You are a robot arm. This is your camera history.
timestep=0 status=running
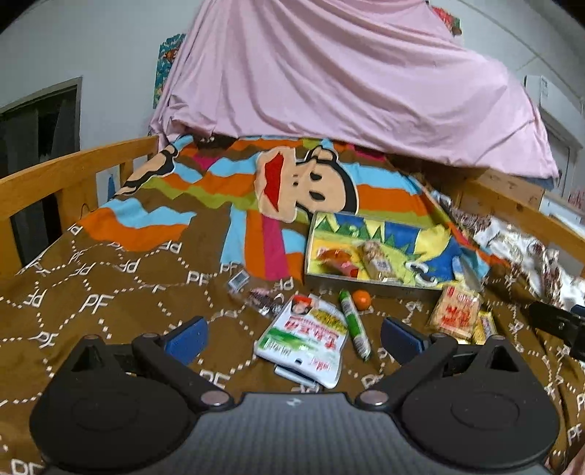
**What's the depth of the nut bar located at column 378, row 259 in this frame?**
50.0cm.

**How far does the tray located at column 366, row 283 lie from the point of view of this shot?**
44.4cm.

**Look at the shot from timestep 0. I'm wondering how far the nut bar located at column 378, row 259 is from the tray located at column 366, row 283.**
7.9cm.

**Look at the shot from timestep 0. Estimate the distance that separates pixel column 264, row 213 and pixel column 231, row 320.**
31.9cm.

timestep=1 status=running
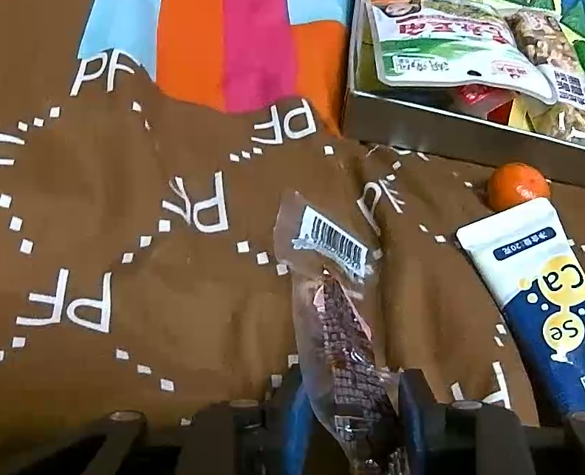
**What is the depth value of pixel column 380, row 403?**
13.5cm.

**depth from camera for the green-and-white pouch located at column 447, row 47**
27.5cm.

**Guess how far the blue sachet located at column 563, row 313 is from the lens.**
19.2cm.

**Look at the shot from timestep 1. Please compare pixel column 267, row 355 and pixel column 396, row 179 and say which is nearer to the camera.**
Pixel column 267, row 355.

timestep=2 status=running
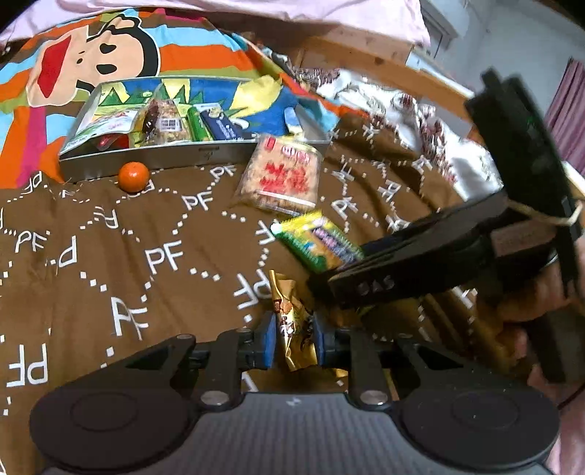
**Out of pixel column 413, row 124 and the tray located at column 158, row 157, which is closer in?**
The tray located at column 158, row 157.

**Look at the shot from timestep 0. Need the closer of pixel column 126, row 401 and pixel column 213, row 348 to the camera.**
Pixel column 126, row 401.

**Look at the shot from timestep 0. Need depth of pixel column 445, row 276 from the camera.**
52.1cm.

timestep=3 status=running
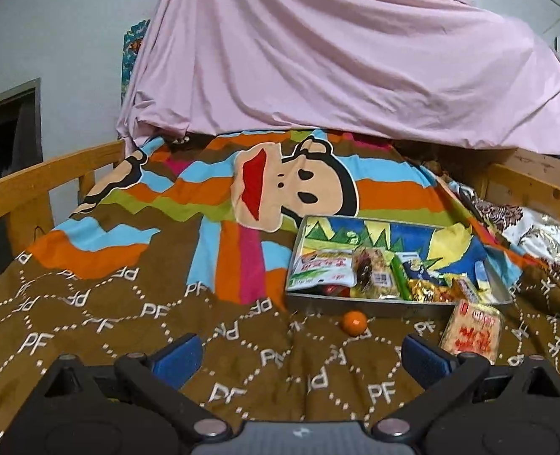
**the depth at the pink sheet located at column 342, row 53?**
80.7cm.

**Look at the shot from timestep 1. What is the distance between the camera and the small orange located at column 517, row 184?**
25.6cm.

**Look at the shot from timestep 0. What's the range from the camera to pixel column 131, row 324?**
22.4cm.

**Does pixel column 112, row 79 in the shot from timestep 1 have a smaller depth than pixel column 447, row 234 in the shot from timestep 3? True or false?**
True.

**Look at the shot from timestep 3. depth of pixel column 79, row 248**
42.1cm.

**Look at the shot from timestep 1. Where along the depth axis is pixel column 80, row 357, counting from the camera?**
15.1cm.

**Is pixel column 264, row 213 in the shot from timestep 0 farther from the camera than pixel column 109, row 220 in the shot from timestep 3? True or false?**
True.

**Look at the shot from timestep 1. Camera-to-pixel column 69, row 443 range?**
8.6cm.

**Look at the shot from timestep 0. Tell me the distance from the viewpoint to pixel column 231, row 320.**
31.1cm.

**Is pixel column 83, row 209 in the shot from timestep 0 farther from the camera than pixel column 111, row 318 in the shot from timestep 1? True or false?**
True.

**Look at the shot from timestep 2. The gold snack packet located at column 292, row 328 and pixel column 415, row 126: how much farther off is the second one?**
27.3cm.

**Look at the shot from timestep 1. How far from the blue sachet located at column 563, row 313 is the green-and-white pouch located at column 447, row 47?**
15.8cm.

